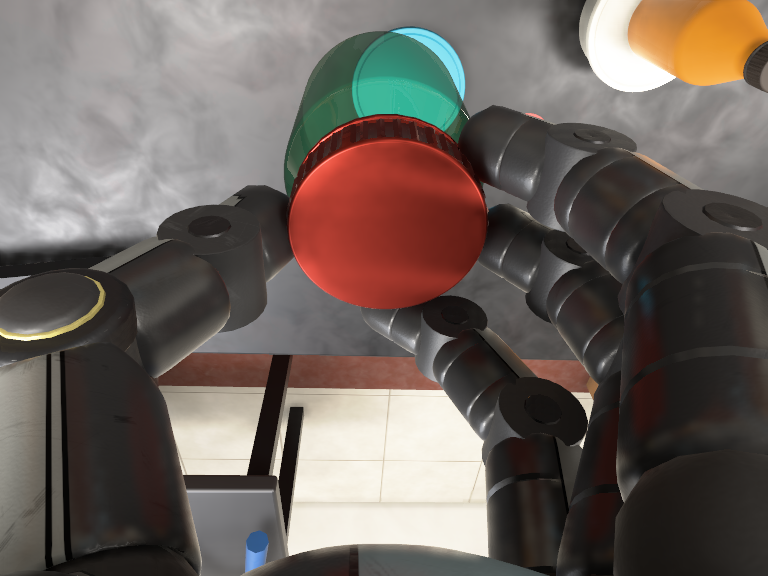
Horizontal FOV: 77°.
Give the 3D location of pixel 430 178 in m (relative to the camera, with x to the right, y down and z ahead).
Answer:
(0.012, -0.029, 0.128)

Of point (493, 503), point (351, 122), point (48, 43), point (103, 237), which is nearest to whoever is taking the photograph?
point (493, 503)

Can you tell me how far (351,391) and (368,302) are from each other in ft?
6.62

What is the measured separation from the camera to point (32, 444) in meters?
0.07

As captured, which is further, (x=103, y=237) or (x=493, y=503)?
(x=103, y=237)

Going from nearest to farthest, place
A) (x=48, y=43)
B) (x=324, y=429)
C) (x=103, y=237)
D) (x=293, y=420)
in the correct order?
1. (x=48, y=43)
2. (x=103, y=237)
3. (x=293, y=420)
4. (x=324, y=429)

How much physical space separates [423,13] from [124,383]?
53.2cm

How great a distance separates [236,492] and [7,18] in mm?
1108

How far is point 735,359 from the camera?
5.7cm

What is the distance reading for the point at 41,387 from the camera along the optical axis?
0.08 m

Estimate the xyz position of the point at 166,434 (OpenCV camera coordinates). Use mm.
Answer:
(-38, 26, 86)

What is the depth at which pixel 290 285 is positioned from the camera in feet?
2.39

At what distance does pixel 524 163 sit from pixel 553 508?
81 millimetres

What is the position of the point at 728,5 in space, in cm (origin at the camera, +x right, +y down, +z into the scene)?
(26.3, -21.6, 37.2)

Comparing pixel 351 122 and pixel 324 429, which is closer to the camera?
pixel 351 122

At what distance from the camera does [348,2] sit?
1.655ft

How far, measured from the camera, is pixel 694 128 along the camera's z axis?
0.59 meters

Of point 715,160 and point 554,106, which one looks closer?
point 554,106

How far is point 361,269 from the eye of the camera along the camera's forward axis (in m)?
0.15

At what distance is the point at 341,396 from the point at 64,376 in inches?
83.05

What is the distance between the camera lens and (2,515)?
6.4 centimetres

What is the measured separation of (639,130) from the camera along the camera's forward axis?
1.952ft

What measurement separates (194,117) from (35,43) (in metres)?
0.17
